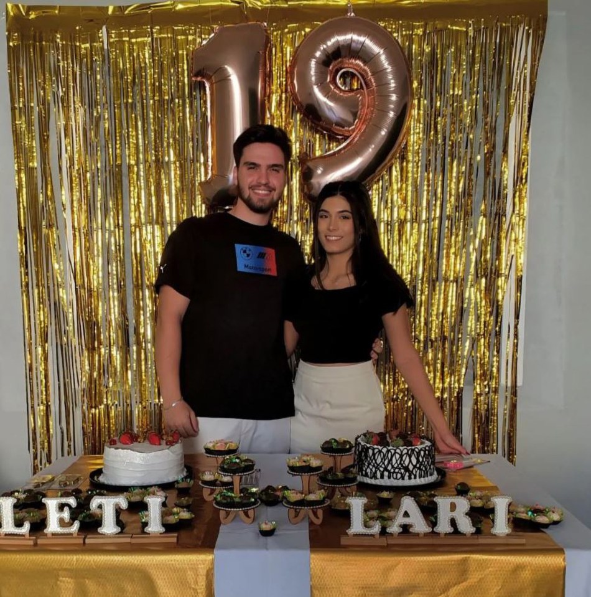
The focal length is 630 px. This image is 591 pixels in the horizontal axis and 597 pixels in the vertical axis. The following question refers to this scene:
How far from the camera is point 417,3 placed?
2.21 metres

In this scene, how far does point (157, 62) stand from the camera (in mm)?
2254

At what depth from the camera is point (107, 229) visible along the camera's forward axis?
2.30 m

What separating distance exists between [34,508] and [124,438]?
0.78 ft

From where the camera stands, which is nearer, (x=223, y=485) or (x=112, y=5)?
(x=223, y=485)

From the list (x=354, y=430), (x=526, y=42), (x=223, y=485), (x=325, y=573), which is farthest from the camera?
(x=526, y=42)

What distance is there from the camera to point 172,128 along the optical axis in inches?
89.7

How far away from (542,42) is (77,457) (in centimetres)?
202

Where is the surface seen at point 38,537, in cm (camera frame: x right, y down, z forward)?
(-43, 39, 104)

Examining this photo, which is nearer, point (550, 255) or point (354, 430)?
point (354, 430)

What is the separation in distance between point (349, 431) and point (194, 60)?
133 cm

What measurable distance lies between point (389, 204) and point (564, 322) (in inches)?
30.8

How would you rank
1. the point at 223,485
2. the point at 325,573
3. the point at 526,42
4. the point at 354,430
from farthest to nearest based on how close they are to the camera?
the point at 526,42 → the point at 354,430 → the point at 223,485 → the point at 325,573

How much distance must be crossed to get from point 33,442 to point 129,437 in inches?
46.9

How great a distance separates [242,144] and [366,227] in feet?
1.58

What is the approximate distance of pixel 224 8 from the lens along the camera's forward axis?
222 centimetres

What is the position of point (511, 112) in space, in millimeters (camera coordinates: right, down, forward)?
(769, -661, 2227)

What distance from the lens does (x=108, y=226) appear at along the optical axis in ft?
7.56

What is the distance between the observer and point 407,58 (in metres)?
2.13

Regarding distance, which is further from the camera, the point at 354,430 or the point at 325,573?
the point at 354,430

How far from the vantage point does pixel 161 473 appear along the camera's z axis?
131cm

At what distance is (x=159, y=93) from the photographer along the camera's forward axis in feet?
7.45

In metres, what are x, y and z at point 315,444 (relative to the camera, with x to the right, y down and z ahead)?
(0.06, 0.44, 1.88)
